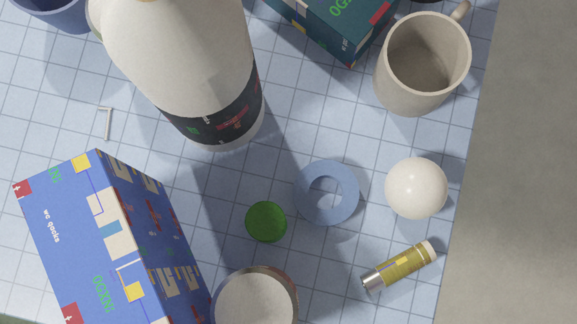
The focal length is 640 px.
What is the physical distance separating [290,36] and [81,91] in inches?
8.36

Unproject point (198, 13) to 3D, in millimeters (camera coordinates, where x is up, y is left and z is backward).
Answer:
(82, 50, -350)

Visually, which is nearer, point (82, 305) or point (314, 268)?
point (82, 305)

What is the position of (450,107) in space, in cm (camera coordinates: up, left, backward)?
(5.3, -15.6, -61.5)

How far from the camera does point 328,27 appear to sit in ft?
1.852

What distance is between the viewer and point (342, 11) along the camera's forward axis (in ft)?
1.839

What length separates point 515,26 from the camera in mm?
1531

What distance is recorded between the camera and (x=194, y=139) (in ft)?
1.835

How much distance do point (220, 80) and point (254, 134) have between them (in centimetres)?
21.4

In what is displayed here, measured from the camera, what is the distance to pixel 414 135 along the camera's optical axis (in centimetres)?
61.1

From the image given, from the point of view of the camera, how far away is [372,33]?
58.0 cm

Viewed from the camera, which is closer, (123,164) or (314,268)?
(123,164)

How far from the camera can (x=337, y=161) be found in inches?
23.22

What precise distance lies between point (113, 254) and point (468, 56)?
32.8 centimetres

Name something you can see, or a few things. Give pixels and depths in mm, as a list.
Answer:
- mug [422, 62]: 618 mm
- hex key [107, 120]: 615 mm
- battery [398, 267]: 572 mm
- ball [416, 188]: 547 mm

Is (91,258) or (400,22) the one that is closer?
(91,258)

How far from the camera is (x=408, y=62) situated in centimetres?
61.8

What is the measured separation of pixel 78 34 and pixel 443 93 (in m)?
0.359
